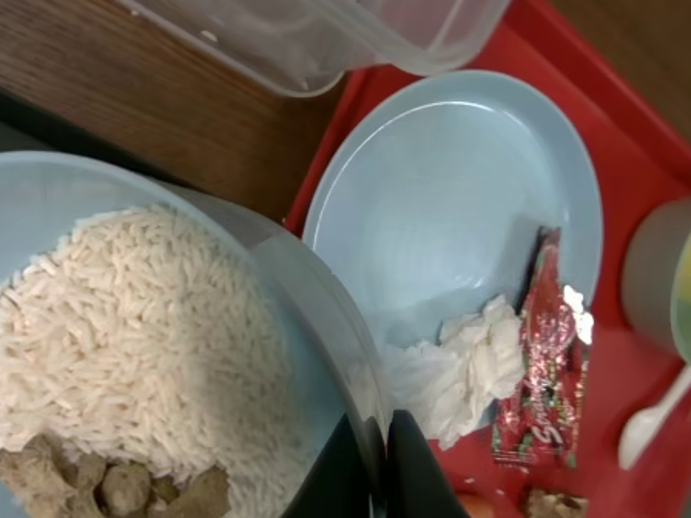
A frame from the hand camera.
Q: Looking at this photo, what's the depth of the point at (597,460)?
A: approximately 35.5 centimeters
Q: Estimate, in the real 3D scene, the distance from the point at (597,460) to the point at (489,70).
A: approximately 28.8 centimeters
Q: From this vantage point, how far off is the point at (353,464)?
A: approximately 7.0 centimeters
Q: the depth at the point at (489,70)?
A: approximately 25.5 centimeters
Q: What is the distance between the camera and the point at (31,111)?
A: approximately 18.3 centimeters
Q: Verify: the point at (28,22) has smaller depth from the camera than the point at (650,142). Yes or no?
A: yes
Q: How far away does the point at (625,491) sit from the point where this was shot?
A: approximately 37.7 centimeters
